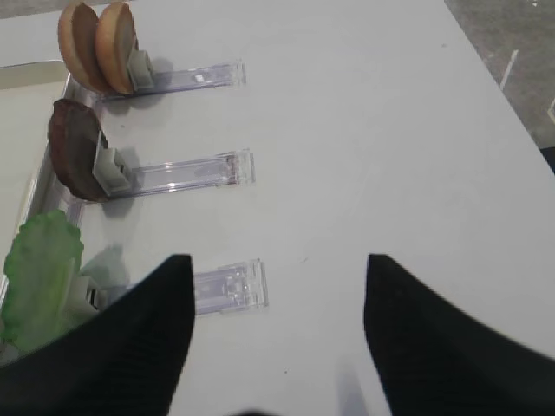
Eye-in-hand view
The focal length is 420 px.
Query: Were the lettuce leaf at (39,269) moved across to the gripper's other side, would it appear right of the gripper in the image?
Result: yes
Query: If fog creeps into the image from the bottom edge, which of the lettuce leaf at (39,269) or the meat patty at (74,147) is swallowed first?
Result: the lettuce leaf
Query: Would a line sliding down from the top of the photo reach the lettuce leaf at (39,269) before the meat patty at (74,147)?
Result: no
